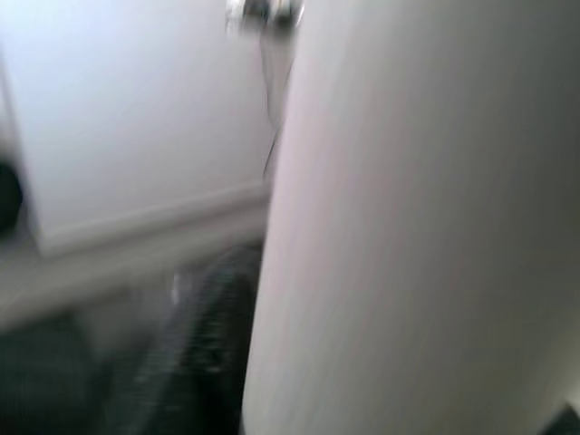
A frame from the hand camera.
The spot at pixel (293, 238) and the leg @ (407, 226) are 0.6 inches apart.
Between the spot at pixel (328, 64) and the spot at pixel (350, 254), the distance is 1.0 inches.
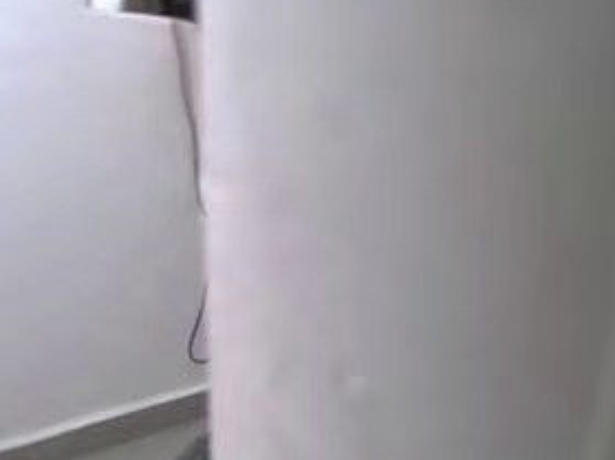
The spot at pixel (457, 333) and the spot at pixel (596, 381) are 0.3 inches apart.
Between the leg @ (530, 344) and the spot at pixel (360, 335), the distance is 0.4 inches.
